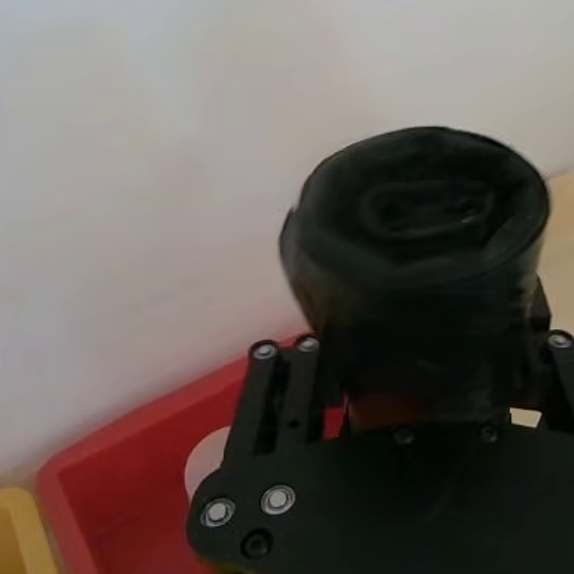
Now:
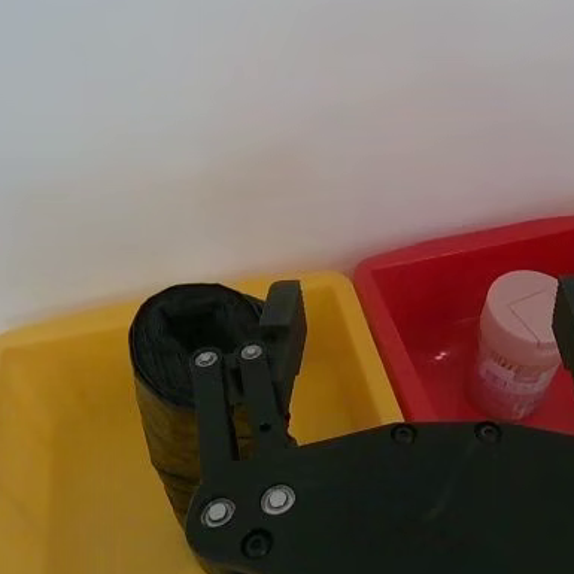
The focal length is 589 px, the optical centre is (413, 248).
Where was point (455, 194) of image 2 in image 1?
[139, 360]
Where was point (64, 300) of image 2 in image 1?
out of view
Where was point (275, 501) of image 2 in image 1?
on the gripper
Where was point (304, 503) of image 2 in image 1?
on the gripper
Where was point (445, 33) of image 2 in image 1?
[50, 221]
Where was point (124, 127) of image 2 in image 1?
out of view
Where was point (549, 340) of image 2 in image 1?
hidden
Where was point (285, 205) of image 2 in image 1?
out of view
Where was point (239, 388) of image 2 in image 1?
on the gripper
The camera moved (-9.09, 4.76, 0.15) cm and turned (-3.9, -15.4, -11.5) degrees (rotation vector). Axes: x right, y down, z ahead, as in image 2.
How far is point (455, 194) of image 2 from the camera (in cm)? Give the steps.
In image 1: (139, 360)
Lens distortion: small
Without the rotation = (139, 360) rotated by (3.9, 15.4, 11.5) degrees = (303, 275)
Parallax in x = 303 - 455 = -152 px
Pixels from centre = 303 - 413 = -110 px
Depth = (focal length * move right - pixels from centre * move ahead) / parallax = (589 * (-9.09) - (-110) * 0.15) / (-152) = (-5354.01 - (-16.5)) / (-152) = -5337.51 / (-152) = 35.1 cm
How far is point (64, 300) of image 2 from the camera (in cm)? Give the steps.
In image 1: out of view, so can't triangulate
Estimated depth: about 27.8 cm
